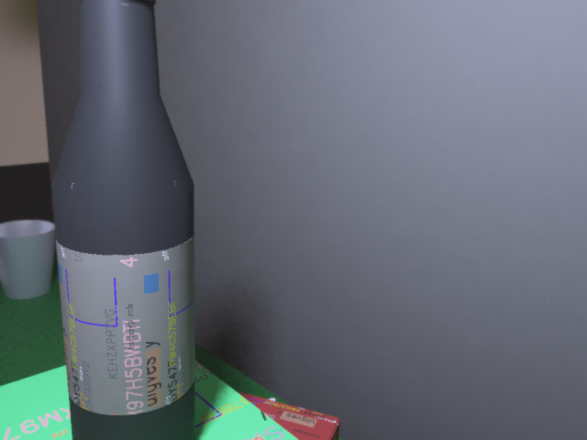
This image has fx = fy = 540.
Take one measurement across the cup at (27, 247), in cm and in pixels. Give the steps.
Real size ~ 9.8 cm
Endpoints: (27, 220), (27, 298)
Apparent size = 298 - 220 = 78 px
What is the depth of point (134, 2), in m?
0.21
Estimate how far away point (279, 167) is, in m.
0.52
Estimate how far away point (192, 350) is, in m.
0.26
